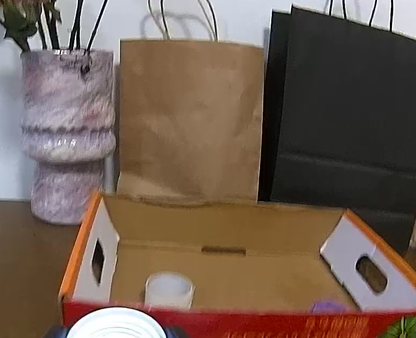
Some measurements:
Between the translucent white jar located at (170, 290) and the brown paper bag located at (191, 122), the one lying at greater depth is the brown paper bag.
The camera sees the black paper bag located at (351, 111) at a depth of 53.0 cm.
The estimated distance from the brown paper bag located at (191, 122) to the black paper bag located at (351, 111) is 22.6 cm.
The distance from the camera to the point at (162, 106) comes out to 55.6 cm.
The estimated distance from the point at (97, 179) to the translucent white jar located at (170, 290) is 23.4 cm.
